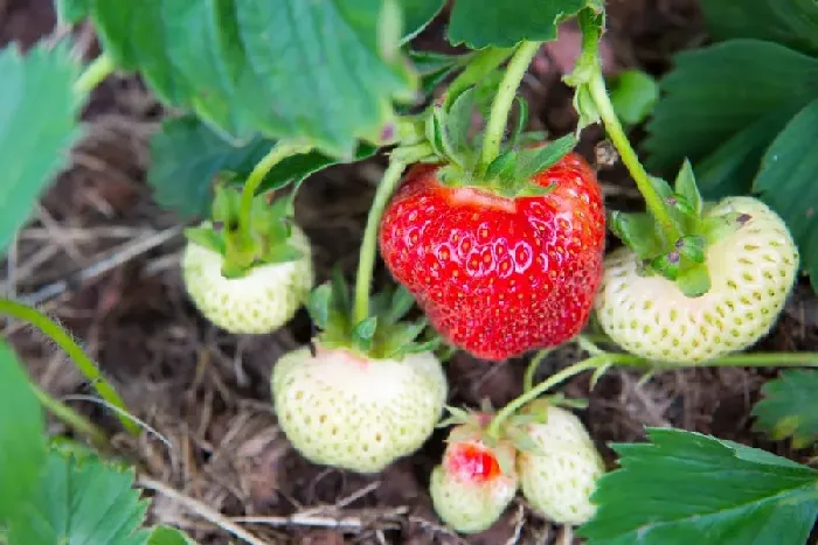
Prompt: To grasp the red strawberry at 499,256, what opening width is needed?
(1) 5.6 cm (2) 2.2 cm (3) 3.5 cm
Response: (3)

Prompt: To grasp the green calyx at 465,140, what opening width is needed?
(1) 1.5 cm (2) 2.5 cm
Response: (2)

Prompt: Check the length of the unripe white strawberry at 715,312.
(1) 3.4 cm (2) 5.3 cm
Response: (1)

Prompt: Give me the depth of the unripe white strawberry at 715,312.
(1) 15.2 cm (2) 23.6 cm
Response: (2)

